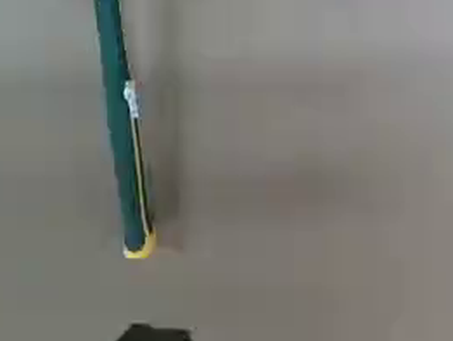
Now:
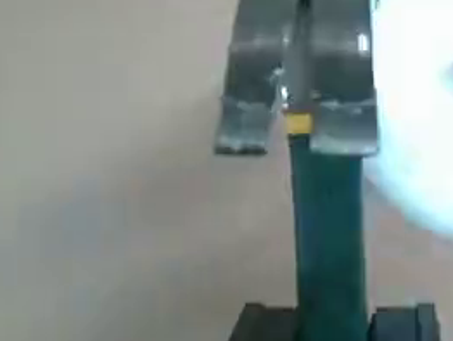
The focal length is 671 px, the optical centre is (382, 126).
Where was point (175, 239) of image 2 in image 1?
out of view
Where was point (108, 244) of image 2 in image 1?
out of view
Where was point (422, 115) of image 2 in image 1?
out of view
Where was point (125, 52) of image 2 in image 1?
out of view
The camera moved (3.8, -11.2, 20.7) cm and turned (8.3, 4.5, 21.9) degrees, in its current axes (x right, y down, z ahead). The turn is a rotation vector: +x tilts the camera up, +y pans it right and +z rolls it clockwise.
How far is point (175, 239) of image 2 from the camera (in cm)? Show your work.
Match in image 1: out of view, so can't triangulate
Estimated depth ≈ 36.3 cm
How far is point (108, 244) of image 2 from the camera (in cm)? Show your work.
Match in image 1: out of view, so can't triangulate
Estimated depth ≈ 36.0 cm
